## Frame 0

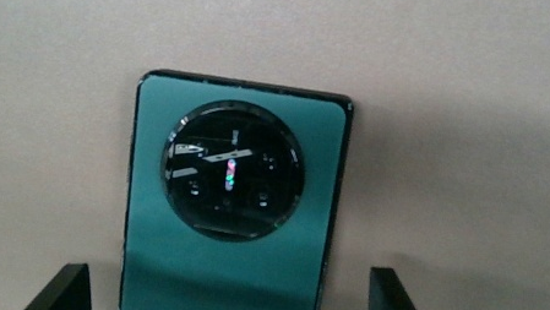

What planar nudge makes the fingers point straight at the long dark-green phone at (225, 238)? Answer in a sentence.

To aim the arm at the long dark-green phone at (225, 238), jog it 0.003m left and 0.015m up.

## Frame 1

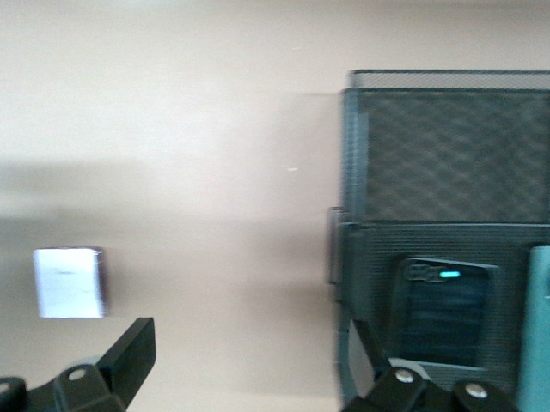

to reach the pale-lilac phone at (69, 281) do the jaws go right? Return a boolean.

False

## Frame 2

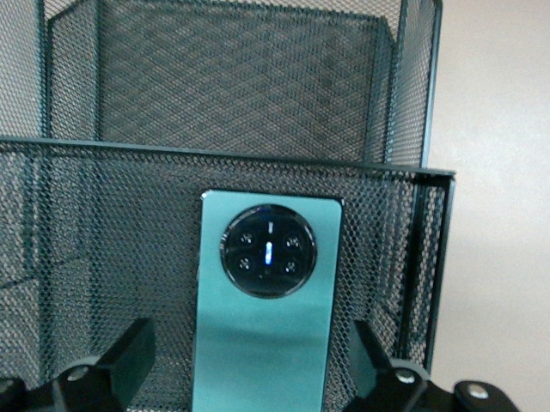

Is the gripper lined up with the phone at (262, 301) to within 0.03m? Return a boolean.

True

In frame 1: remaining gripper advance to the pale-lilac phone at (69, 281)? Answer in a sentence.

The approach-axis offset between the TCP and the pale-lilac phone at (69, 281) is 0.230m.

